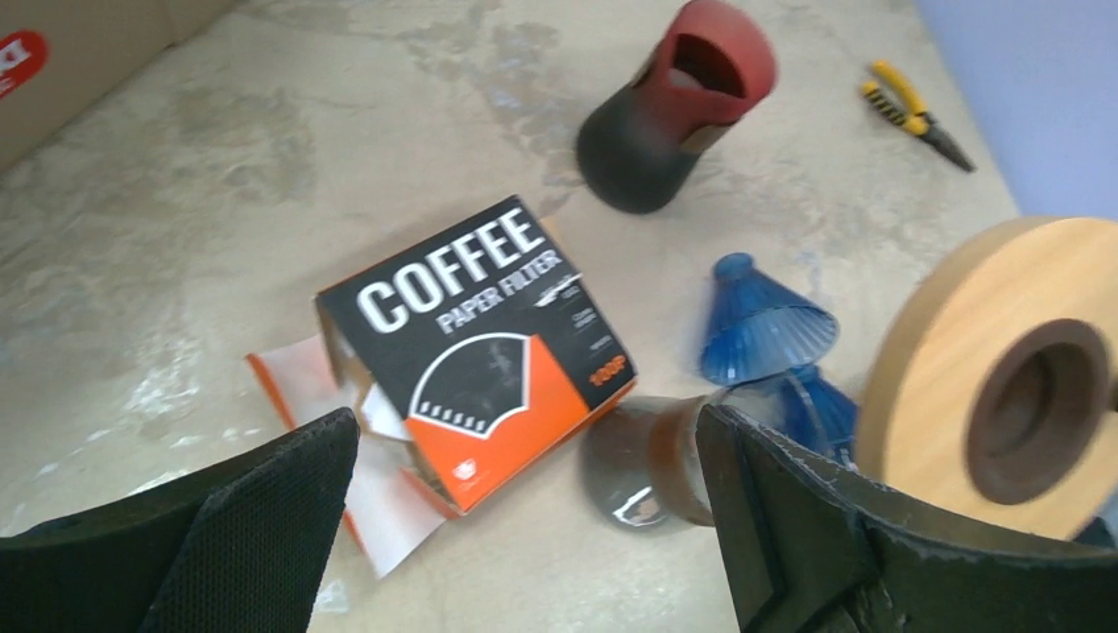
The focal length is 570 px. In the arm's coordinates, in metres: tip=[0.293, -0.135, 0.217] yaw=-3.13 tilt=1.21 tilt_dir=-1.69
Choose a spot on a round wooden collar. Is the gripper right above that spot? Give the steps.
Round wooden collar: pixel (988, 421)
Spot straight below the gripper: (449, 466)
Error right in the image ≈ 0.128 m
Error up in the image ≈ 0.001 m
Image right, in the arm's axes = (cos(yaw), sin(yaw)) = (cos(-3.13), sin(-3.13)) = (-1.000, -0.012)
Image up, in the arm's axes = (-sin(yaw), cos(yaw)) = (0.012, -1.000)
Move = error right × image right + error up × image up = 0.128 × (-1.000, -0.012) + 0.001 × (0.012, -1.000) = (-0.128, -0.003) m
New position = tip + move = (0.293, -0.135) + (-0.128, -0.003) = (0.165, -0.138) m
Length of the move = √((-0.128)² + (-0.003)²) = 0.128 m
Lined up (within 0.02 m)? 0.128 ≥ 0.02, so no
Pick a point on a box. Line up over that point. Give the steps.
Box: pixel (463, 326)
Spot straight below the gripper: (449, 466)
Error right in the image ≈ 0.003 m
Error up in the image ≈ 0.073 m
Image right, in the arm's axes = (cos(yaw), sin(yaw)) = (cos(-3.13), sin(-3.13)) = (-1.000, -0.012)
Image up, in the arm's axes = (-sin(yaw), cos(yaw)) = (0.012, -1.000)
Move = error right × image right + error up × image up = 0.003 × (-1.000, -0.012) + 0.073 × (0.012, -1.000) = (-0.002, -0.073) m
New position = tip + move = (0.293, -0.135) + (-0.002, -0.073) = (0.291, -0.208) m
Length of the move = √((-0.002)² + (-0.073)²) = 0.073 m
Lined up already (within 0.02 m)? 0.073 ≥ 0.02, so no
